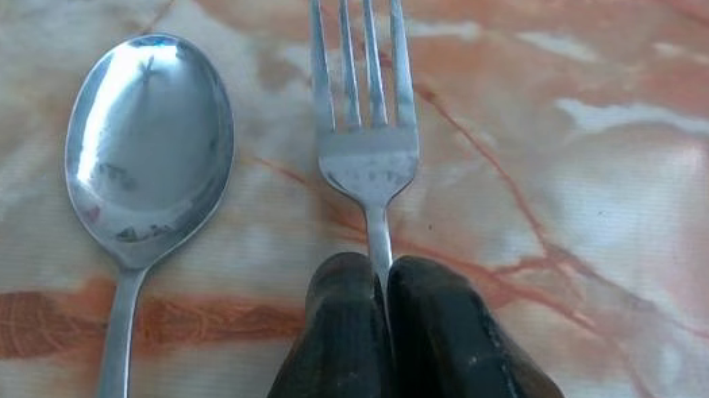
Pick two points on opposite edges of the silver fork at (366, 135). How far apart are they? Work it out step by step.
True size ≈ 2.2 cm
Edges: (317, 139), (416, 131)
Apparent size = √((416 − 317)² + (139 − 131)²) = 99 px
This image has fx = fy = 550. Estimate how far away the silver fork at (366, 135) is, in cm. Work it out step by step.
Distance = focal length × true size / apparent size = 550 × 2.2 / 99 = 12.2 cm
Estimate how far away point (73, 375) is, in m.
0.11
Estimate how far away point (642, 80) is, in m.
0.17
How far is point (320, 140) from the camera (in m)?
0.12
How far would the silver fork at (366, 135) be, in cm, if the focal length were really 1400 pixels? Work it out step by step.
Distance = focal length × true size / apparent size = 1400 × 2.2 / 99 = 31.1 cm
